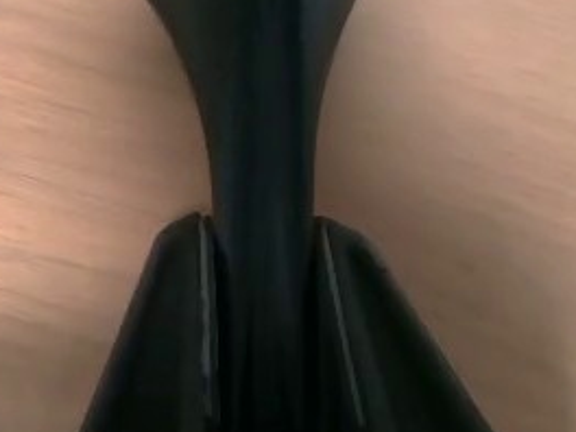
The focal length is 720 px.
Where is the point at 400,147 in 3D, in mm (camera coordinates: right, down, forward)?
(24, -15, 163)

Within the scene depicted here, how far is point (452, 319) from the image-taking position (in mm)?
149

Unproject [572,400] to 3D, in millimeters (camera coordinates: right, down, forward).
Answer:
(55, 36, 144)

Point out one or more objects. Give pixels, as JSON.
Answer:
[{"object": "black handle", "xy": [245, 5]}]

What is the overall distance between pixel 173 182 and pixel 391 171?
0.161ft

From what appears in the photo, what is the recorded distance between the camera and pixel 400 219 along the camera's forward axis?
0.157m

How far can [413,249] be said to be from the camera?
154 millimetres

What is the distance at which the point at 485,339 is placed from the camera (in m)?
0.148

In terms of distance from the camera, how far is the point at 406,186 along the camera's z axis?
0.526 feet

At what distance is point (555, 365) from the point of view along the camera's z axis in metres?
0.147

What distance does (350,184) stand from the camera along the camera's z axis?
0.522 ft

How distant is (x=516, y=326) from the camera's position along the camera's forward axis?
150 mm
